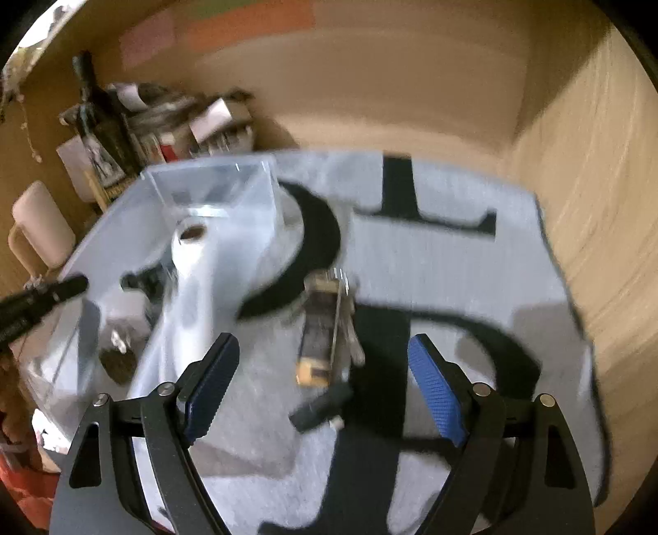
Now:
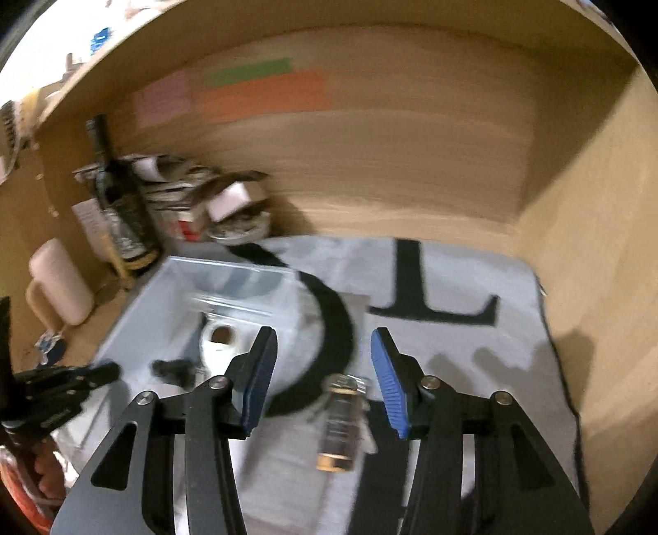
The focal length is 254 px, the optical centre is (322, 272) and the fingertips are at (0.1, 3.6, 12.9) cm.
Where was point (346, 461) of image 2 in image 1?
[328, 371]
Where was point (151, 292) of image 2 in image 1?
[125, 202]
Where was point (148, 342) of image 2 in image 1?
[119, 254]
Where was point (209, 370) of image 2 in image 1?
[178, 270]
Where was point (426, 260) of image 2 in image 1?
[418, 172]
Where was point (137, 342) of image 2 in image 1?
[107, 255]
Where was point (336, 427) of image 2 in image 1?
[317, 330]
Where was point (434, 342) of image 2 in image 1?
[427, 249]
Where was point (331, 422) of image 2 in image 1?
[312, 324]
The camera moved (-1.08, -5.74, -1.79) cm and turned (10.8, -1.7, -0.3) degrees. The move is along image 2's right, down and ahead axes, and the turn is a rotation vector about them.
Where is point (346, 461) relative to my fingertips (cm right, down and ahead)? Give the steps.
In image 1: (328, 371)
Lens distortion: too large to triangulate
Estimated depth: about 16.2 cm
Right of the camera: about 1.9 cm
Down from the camera: about 15.1 cm
Offset = (right, down, depth) - fingertips = (1.9, 15.1, 16.2) - (0.1, 3.6, 12.9) = (1.8, 11.5, 3.3) cm
Is that point where the fingertips would close? no
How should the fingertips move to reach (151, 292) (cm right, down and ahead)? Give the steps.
In image 1: (125, 202)
Lens distortion: too large to triangulate
Estimated depth: about 23.6 cm
Right of the camera: about -19.2 cm
Down from the camera: about 2.2 cm
Offset = (right, down, depth) - fingertips = (-19.2, 2.2, 23.6) - (0.1, 3.6, 12.9) = (-19.3, -1.4, 10.7) cm
Is that point where the fingertips would close? no
